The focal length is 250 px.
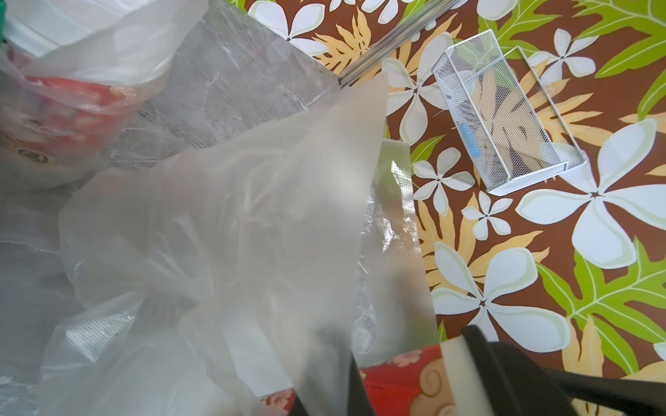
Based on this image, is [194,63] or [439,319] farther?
[439,319]

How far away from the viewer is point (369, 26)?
63.7 centimetres

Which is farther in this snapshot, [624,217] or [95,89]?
[624,217]

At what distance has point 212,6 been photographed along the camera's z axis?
0.430 m

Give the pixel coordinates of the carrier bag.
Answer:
(224,230)

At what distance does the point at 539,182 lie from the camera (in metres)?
0.489

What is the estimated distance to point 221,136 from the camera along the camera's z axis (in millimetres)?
376

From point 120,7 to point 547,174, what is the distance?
0.608 m

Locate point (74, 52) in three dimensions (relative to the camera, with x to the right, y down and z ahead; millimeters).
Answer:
(-125, -71, 116)

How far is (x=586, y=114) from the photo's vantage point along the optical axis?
45.3cm

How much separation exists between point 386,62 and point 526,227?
0.533 m

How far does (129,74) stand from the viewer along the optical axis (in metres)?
0.139

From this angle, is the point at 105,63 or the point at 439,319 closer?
the point at 105,63

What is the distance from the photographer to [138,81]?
0.147 meters

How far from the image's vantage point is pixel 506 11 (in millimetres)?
534

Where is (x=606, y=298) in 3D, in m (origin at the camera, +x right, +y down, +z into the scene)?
(0.468, 0.145, 0.438)

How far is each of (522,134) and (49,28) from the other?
2.153 feet
